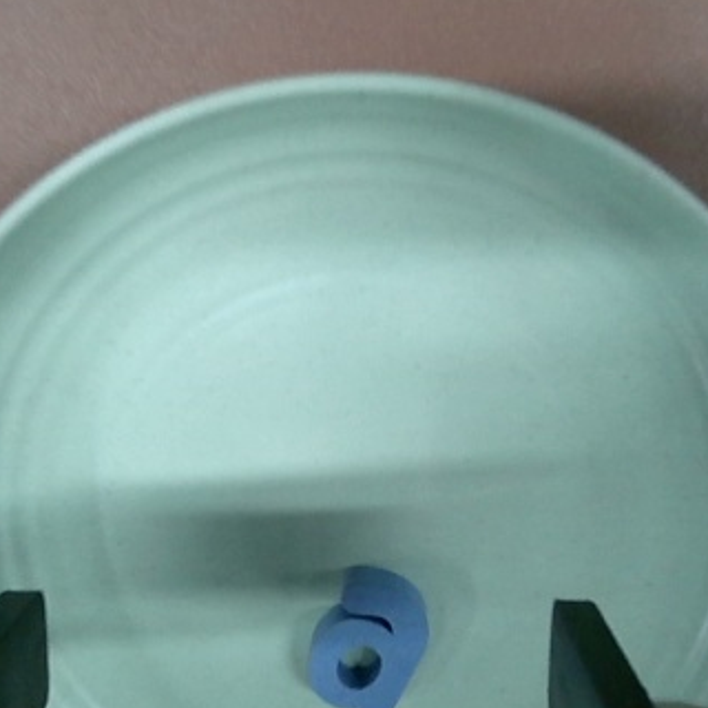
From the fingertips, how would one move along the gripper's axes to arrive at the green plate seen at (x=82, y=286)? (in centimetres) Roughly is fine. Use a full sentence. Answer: Measured from the fingertips in the gripper frame, the green plate lies 5 cm to the left, 7 cm up and 2 cm forward.
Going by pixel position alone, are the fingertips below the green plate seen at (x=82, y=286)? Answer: Yes.
